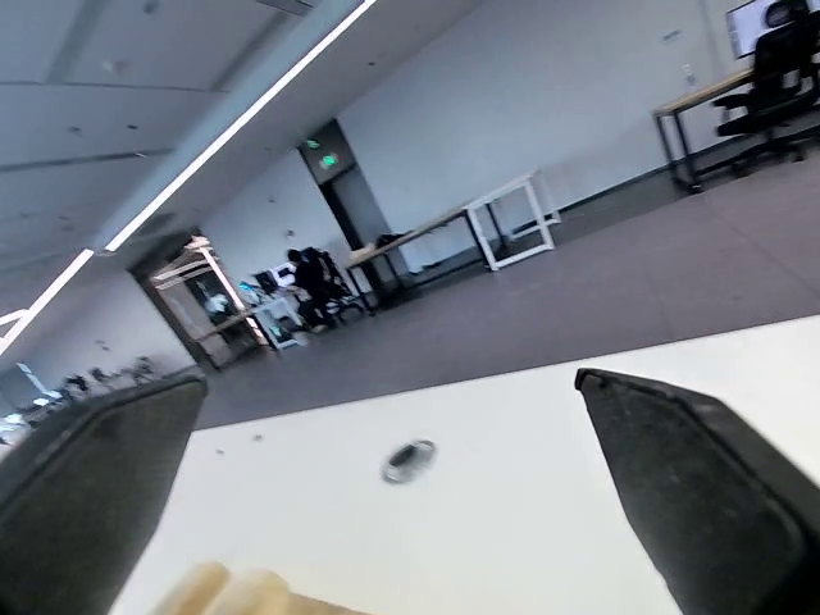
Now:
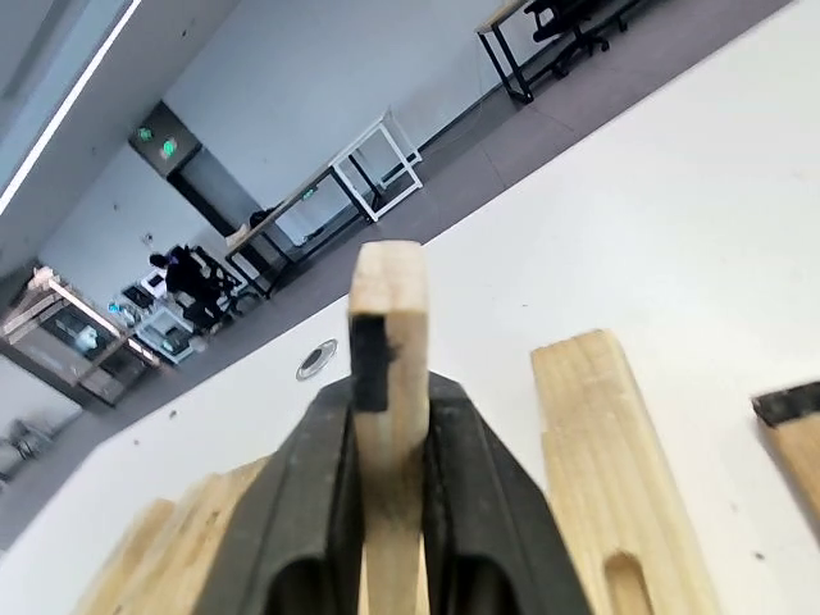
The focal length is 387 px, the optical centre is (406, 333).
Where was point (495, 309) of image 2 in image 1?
hidden
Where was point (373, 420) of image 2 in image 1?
out of view
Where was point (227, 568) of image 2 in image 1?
on the gripper
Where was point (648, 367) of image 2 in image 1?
out of view
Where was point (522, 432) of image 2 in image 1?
out of view
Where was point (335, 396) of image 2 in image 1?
on the gripper
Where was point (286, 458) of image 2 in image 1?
on the gripper
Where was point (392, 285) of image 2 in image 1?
out of view
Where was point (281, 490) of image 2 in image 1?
on the gripper
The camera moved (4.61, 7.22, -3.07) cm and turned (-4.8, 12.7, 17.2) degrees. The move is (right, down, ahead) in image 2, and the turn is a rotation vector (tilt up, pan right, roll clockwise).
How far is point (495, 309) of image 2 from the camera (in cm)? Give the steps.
Same point in image 1: hidden, so can't triangulate
Depth ≈ 29.1 cm
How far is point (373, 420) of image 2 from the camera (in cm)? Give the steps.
Same point in image 1: out of view, so can't triangulate
Depth ≈ 6.6 cm
